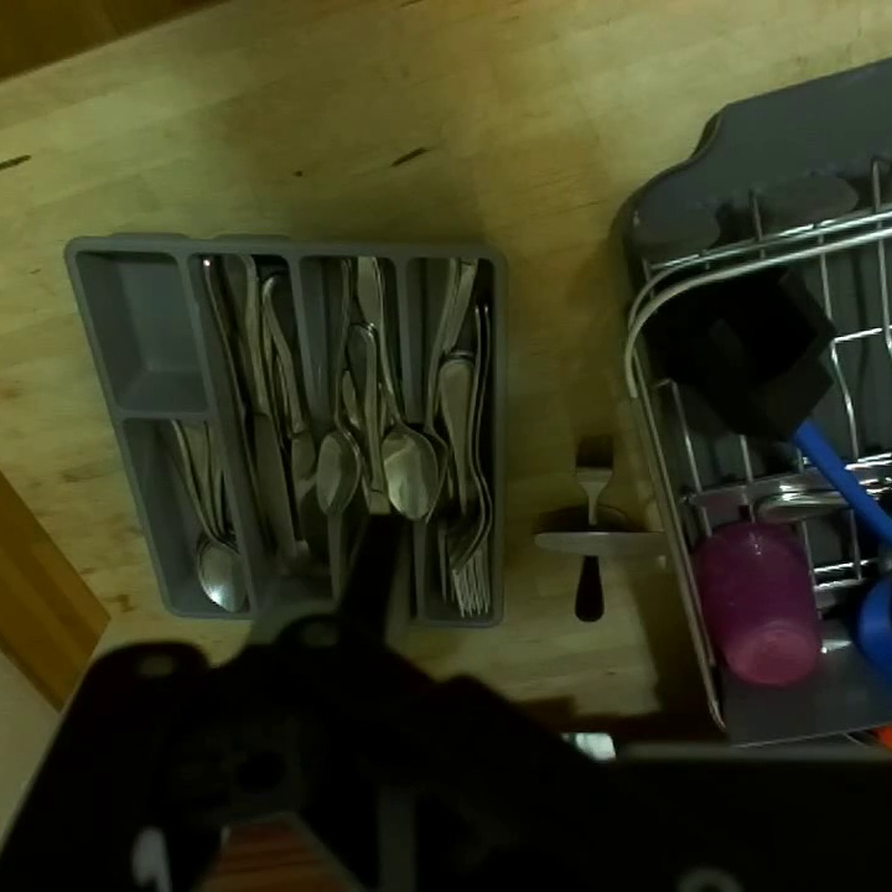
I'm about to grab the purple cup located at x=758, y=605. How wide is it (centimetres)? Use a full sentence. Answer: To fit around the purple cup located at x=758, y=605, the fingers should spread 6.6 cm.
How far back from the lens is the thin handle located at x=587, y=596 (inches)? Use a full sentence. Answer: From the viewpoint of this photo, the thin handle located at x=587, y=596 is 28.1 in away.
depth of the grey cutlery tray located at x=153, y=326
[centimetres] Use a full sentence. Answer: From the lens, the grey cutlery tray located at x=153, y=326 is about 59.6 cm away.
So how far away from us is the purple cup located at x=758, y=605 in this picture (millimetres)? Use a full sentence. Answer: The purple cup located at x=758, y=605 appears at a camera distance of 544 mm.
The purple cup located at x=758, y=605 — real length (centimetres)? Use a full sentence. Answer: The longest visible dimension of the purple cup located at x=758, y=605 is 10.1 cm.
